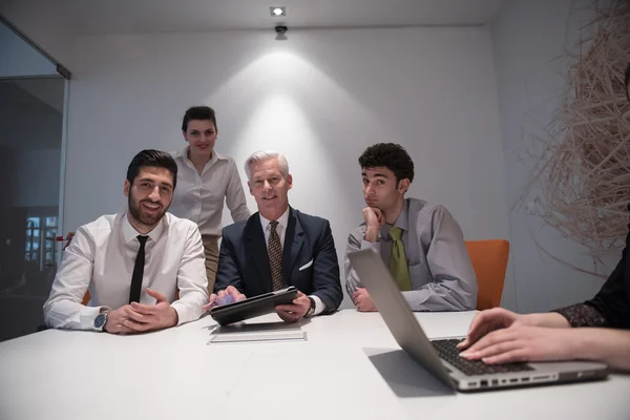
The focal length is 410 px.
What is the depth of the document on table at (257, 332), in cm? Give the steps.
Opposite edges: (210, 334), (305, 331)
Real span ~ 30.1 cm
Span in the image = sqrt((305 - 210)**2 + (334 - 331)**2) = 95 px
Depth = focal length * real span / span in the image = 410 * 30.1 / 95 = 129.9 cm
